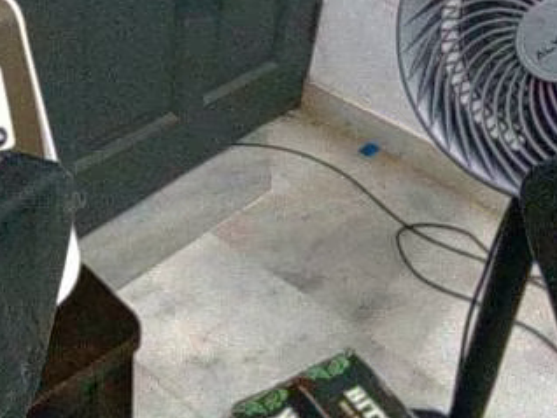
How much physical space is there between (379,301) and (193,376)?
1.081 ft

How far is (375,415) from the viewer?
2.784 ft

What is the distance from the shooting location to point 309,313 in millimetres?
1131

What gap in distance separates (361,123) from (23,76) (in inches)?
45.30

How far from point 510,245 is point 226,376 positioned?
18.60 inches

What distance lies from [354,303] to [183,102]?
1.464 feet

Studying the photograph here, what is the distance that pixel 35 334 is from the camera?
8.9cm

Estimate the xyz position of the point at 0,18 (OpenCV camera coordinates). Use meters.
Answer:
(-0.151, -0.103, 0.372)

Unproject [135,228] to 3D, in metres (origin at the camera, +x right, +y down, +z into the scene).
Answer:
(-0.245, 0.032, 1.218)

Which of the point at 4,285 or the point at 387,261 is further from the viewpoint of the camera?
the point at 387,261

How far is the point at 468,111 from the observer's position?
574 mm

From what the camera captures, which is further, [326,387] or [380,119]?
[380,119]

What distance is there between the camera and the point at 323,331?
1108mm

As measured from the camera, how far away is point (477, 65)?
0.57 metres

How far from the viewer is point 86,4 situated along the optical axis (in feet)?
3.16

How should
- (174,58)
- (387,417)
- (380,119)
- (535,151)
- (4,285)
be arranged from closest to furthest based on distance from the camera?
(4,285), (535,151), (387,417), (174,58), (380,119)

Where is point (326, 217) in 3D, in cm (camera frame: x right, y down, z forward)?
(8.5, 1.4, 131.2)

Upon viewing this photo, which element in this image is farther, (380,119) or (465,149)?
(380,119)

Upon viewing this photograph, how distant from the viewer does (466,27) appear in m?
0.56

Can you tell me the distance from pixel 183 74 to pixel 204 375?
496 millimetres

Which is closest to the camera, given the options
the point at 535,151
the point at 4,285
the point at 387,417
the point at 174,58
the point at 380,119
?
the point at 4,285

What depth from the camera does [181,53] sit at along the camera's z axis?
1175 millimetres

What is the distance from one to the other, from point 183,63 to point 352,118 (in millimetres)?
446
